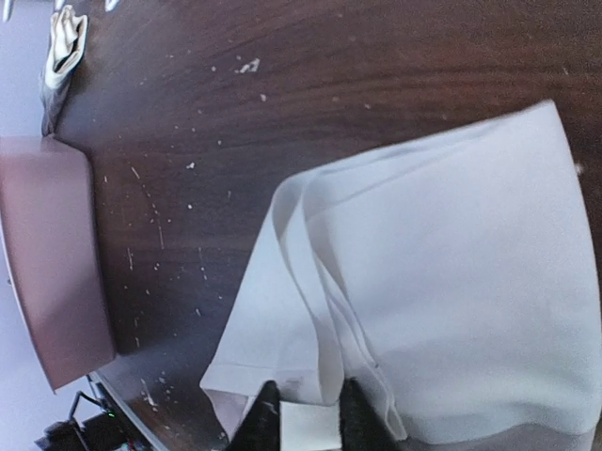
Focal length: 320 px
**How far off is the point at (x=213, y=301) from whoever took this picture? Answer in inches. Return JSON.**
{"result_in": 5.3}

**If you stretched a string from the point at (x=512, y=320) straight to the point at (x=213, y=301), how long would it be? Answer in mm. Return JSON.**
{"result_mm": 116}

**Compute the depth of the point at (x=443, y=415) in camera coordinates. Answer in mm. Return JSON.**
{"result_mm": 72}

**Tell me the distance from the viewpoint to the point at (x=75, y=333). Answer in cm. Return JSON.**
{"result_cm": 22.5}

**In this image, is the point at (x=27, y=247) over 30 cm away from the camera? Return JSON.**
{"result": false}

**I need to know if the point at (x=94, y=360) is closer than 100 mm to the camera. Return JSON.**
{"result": false}

